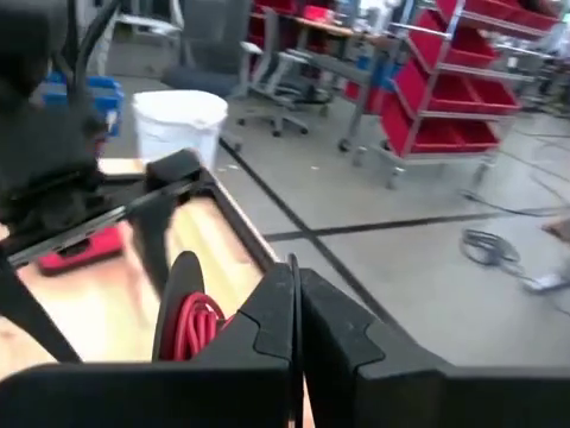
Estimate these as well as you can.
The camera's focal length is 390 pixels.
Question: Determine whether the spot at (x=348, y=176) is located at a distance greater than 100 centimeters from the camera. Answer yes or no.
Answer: yes

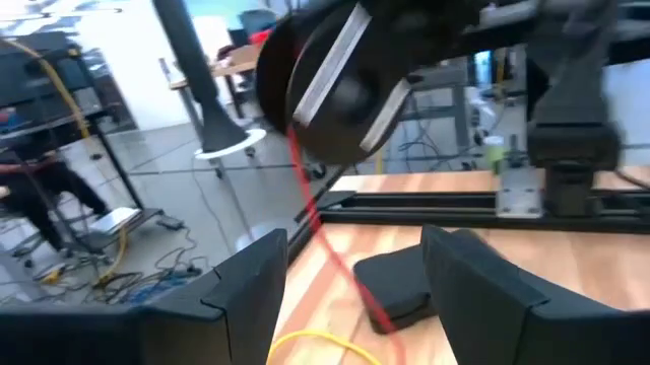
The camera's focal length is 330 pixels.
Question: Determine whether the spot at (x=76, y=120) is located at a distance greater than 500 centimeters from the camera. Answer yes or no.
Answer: no

